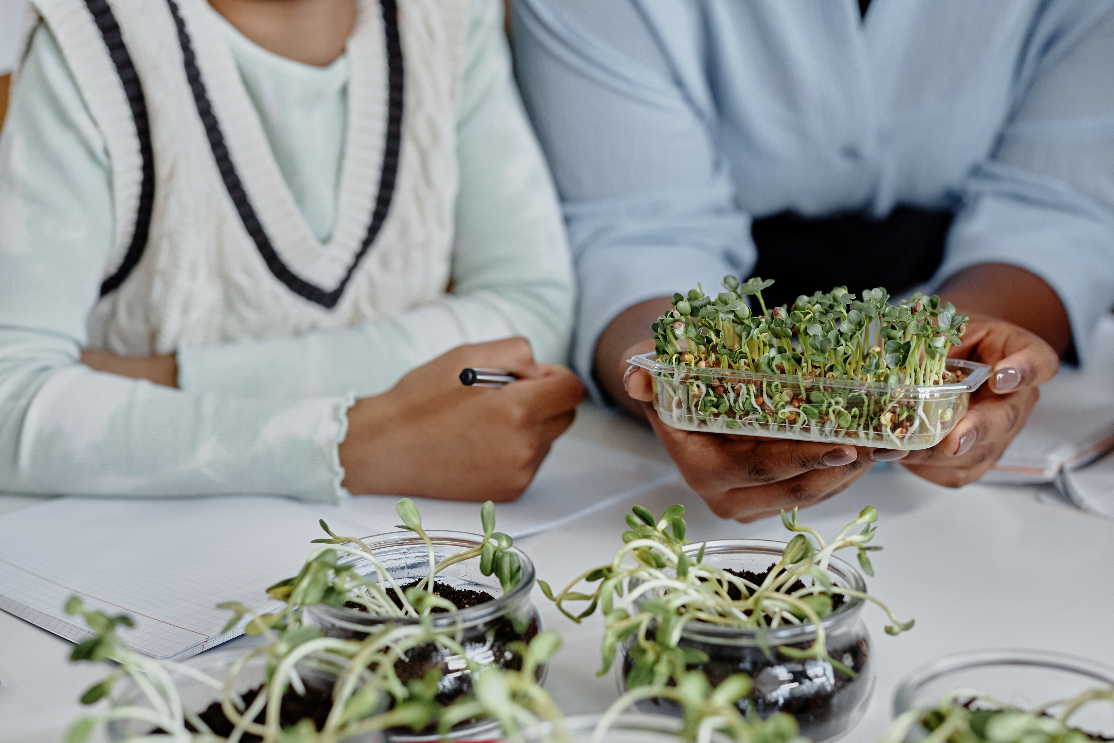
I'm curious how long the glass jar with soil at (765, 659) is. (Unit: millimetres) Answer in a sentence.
Judging from the image, the glass jar with soil at (765, 659) is about 78 millimetres long.
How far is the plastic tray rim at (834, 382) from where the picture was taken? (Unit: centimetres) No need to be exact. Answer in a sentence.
Measured from the camera, the plastic tray rim at (834, 382) is 56 centimetres away.
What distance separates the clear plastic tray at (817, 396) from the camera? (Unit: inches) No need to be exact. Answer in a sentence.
The distance from the camera to the clear plastic tray at (817, 396) is 22 inches.
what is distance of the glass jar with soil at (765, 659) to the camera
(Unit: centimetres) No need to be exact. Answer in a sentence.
In this image, the depth of the glass jar with soil at (765, 659) is roughly 45 centimetres.
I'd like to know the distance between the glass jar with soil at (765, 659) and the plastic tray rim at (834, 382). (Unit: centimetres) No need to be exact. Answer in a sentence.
The direct distance between the glass jar with soil at (765, 659) and the plastic tray rim at (834, 382) works out to 15 centimetres.
